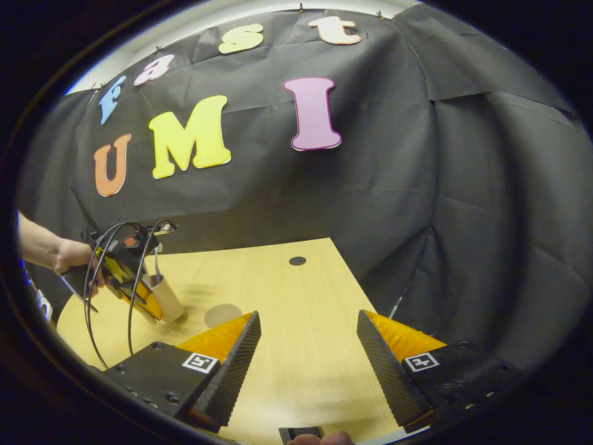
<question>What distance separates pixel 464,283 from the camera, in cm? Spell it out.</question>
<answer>Forty-eight centimetres</answer>
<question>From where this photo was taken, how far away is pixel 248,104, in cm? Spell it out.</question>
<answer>Fifty-seven centimetres</answer>
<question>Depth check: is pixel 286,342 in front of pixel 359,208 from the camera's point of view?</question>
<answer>Yes</answer>
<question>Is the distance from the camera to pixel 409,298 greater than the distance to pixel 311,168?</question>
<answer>Yes</answer>
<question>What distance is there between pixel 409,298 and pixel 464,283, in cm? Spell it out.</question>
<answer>Thirty-seven centimetres</answer>
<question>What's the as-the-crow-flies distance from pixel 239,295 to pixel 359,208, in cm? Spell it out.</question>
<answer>Fifty-one centimetres</answer>
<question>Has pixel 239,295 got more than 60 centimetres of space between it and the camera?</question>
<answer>No</answer>
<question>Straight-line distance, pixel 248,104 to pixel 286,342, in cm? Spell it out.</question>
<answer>Seventy-eight centimetres</answer>
